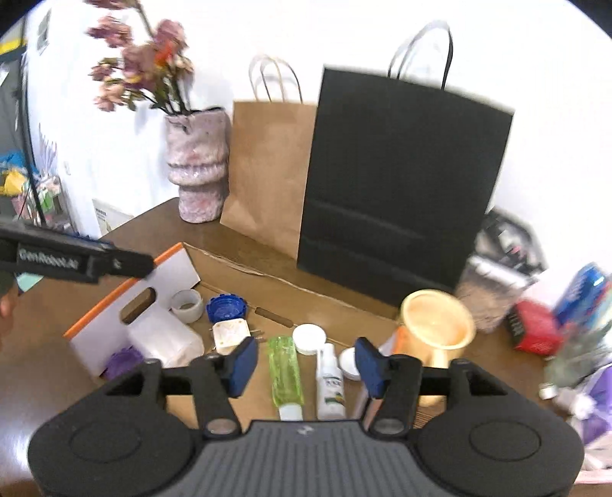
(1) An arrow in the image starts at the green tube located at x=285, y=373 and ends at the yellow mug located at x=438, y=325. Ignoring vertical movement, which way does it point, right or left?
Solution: right
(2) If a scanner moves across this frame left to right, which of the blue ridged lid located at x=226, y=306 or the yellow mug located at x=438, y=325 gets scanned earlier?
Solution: the blue ridged lid
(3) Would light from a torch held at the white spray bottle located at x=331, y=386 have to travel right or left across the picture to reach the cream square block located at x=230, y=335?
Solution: left
